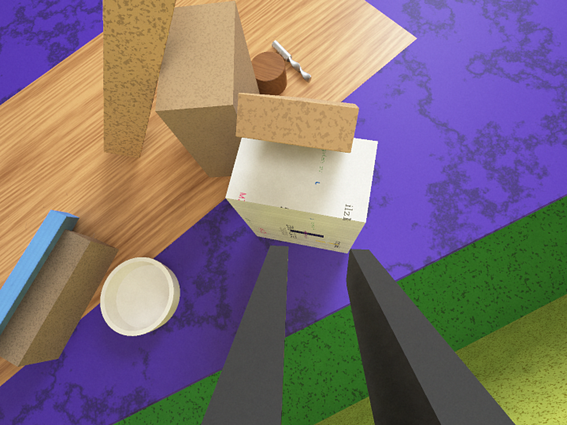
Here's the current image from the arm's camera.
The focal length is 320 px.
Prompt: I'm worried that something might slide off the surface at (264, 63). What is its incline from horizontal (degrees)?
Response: 0 deg

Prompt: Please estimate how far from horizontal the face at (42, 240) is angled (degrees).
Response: 35 deg

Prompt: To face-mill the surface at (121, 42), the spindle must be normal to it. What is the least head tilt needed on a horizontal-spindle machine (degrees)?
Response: 0 deg

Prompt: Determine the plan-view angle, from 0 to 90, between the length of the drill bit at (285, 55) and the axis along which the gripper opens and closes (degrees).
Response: 51 deg

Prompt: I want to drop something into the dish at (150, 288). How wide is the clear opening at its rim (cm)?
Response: 7.0 cm

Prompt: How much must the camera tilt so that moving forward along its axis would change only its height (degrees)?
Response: 17 deg

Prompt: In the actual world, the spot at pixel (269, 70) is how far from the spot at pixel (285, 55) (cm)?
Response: 5.1 cm

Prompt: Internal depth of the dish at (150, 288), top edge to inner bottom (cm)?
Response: 1.8 cm

